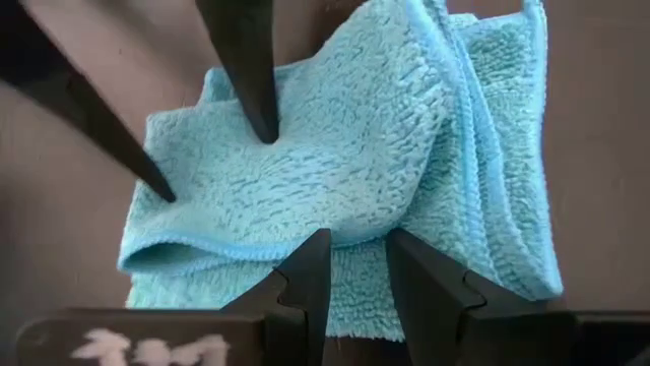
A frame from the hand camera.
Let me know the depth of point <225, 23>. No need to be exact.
125mm
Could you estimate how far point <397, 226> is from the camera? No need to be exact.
110mm
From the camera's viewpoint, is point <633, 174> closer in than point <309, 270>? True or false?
false
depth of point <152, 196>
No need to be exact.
142mm
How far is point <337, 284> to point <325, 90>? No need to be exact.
74mm
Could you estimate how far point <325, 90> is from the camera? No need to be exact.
132mm
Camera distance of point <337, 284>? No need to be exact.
114mm
